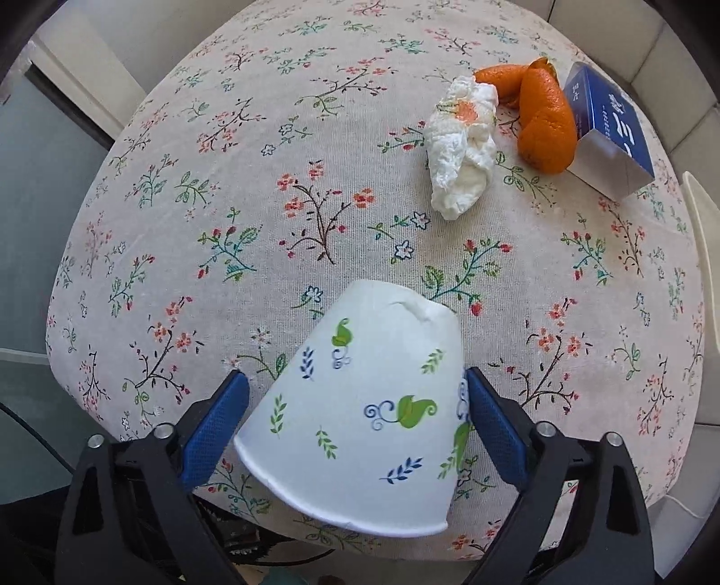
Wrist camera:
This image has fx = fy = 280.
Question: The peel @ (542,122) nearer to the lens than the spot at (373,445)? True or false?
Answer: false

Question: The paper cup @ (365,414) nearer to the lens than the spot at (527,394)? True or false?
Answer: true

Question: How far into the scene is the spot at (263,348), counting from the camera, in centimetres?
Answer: 12.4 centimetres

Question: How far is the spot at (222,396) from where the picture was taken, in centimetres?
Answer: 9.1 centimetres

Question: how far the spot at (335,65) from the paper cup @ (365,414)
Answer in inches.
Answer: 9.2 inches

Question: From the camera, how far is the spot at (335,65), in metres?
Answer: 0.160 metres

